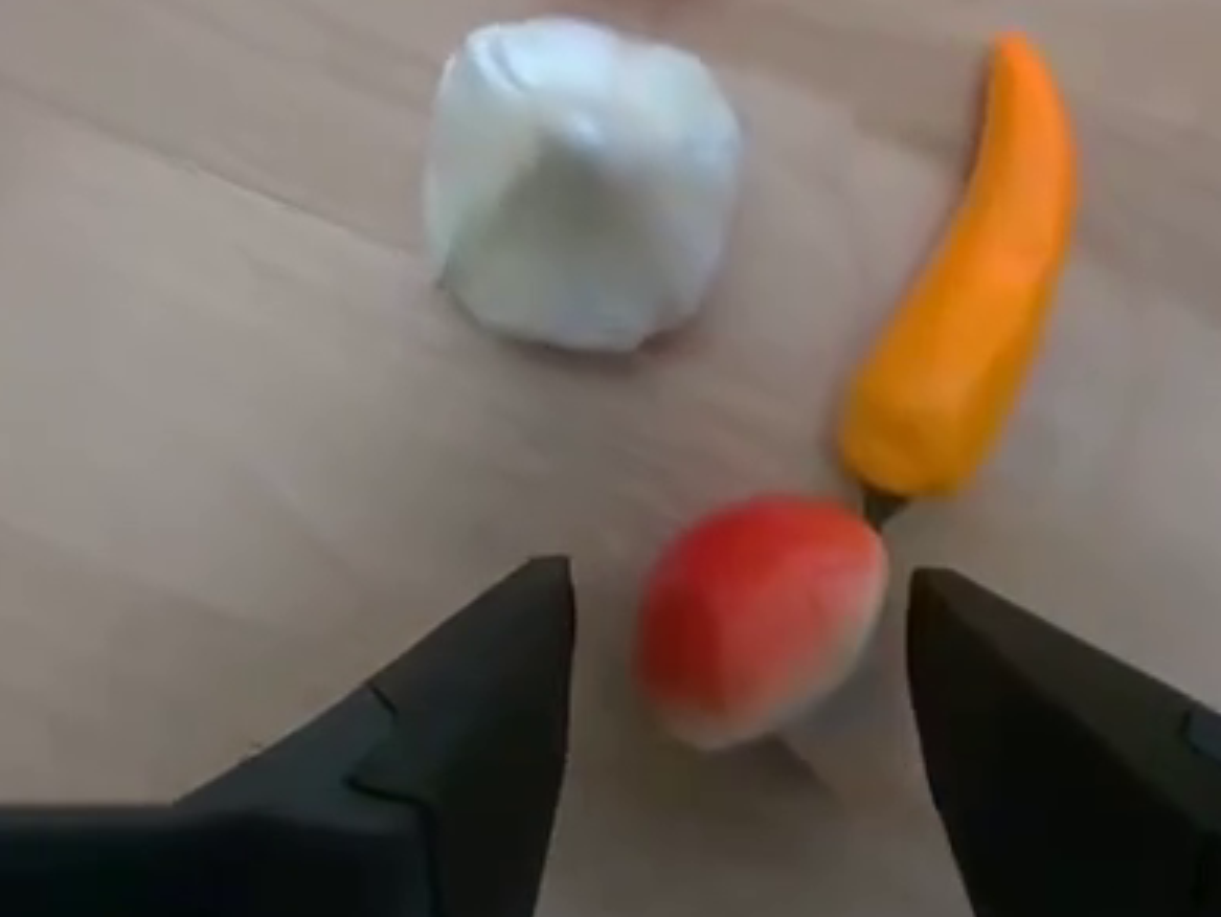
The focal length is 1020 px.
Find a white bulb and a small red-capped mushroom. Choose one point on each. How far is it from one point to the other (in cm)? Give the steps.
White bulb: at (582, 152), depth ~ 9.9 cm
Small red-capped mushroom: at (764, 591), depth ~ 10.1 cm
Gap in the image plane ~ 4.7 cm
Depth gap = 10.1 - 9.9 = 0.2 cm
Straight-line distance = sqrt(gap in the image plane**2 + depth gap**2) = sqrt(4.7**2 + 0.2**2) = 4.7 cm
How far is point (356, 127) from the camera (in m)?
0.120
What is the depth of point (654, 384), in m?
0.120
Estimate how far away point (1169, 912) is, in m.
0.062
